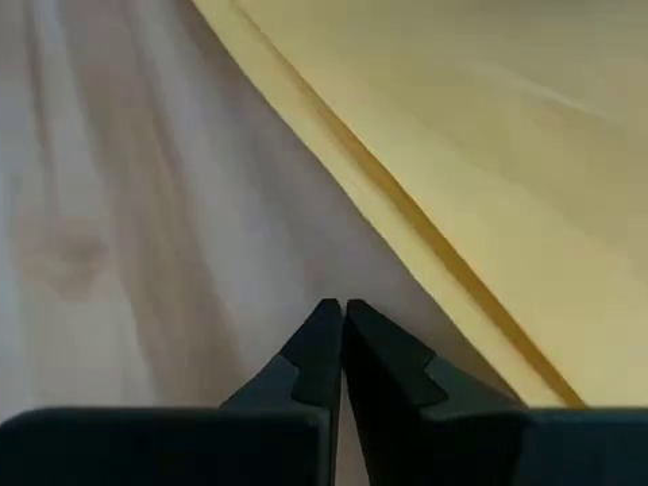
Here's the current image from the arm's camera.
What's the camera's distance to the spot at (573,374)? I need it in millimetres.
The spot at (573,374) has a depth from the camera of 95 mm.
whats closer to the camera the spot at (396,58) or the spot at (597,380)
Looking at the spot at (396,58) and the spot at (597,380), the camera sits closer to the spot at (597,380).
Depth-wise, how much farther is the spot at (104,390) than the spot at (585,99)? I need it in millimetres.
Measured from the camera, the spot at (104,390) sits behind the spot at (585,99) by 22 mm.
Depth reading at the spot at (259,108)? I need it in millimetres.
In camera coordinates, the spot at (259,108) has a depth of 135 mm.
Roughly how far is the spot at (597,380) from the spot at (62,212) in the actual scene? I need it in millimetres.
The spot at (62,212) lies at a distance from the spot at (597,380) of about 166 mm.
